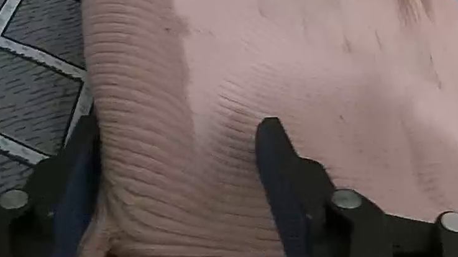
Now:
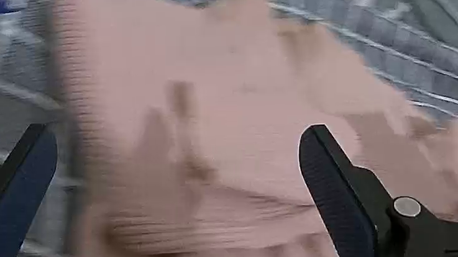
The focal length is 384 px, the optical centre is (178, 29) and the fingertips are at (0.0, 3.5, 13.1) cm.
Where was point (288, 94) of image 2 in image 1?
[396, 61]
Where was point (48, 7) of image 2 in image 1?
out of view
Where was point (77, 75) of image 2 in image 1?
[108, 29]
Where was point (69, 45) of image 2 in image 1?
out of view
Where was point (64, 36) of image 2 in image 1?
out of view
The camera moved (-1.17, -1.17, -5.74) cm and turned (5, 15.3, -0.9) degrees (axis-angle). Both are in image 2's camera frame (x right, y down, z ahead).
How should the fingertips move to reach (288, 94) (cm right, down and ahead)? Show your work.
Same point in image 1: (396, 61)
Lens distortion: too large to triangulate
Estimated depth ≈ 27.2 cm
Right of the camera ≈ 8.0 cm
Down from the camera ≈ 4.8 cm
Offset = (right, down, depth) − fingertips = (8.0, 4.8, 27.2) − (0.0, 3.5, 13.1) = (8.0, 1.3, 14.1) cm
Between the fingers? no
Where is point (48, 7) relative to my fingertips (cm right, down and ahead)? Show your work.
Same point in image 1: out of view, so can't triangulate
Estimated depth ≈ 22.7 cm
Right of the camera ≈ -8.0 cm
Down from the camera ≈ -1.4 cm
Offset = (right, down, depth) − fingertips = (-8.0, -1.4, 22.7) − (0.0, 3.5, 13.1) = (-8.0, -4.9, 9.6) cm
Between the fingers? no
